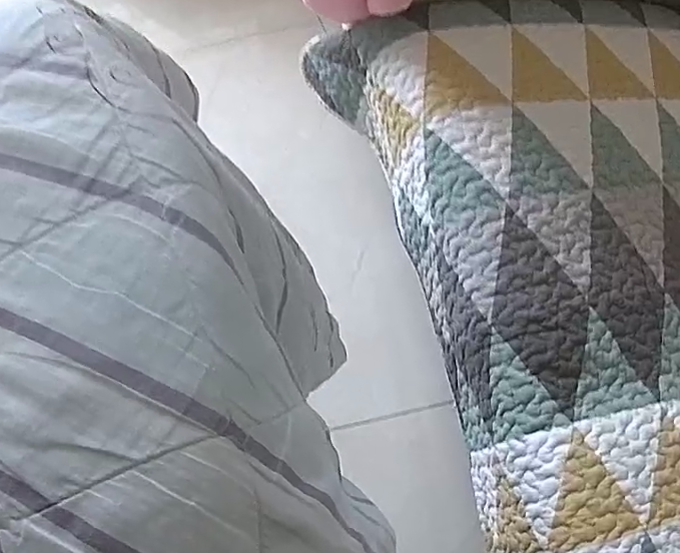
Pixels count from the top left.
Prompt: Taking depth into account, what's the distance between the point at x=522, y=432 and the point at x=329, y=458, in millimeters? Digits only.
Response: 355

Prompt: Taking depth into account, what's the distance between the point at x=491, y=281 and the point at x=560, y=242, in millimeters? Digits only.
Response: 90

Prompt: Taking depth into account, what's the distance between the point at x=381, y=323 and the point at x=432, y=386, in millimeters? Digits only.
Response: 127

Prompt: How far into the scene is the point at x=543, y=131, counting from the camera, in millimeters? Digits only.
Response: 662

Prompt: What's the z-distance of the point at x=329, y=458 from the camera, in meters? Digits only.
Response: 0.279

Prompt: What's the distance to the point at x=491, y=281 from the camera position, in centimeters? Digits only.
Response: 61.7

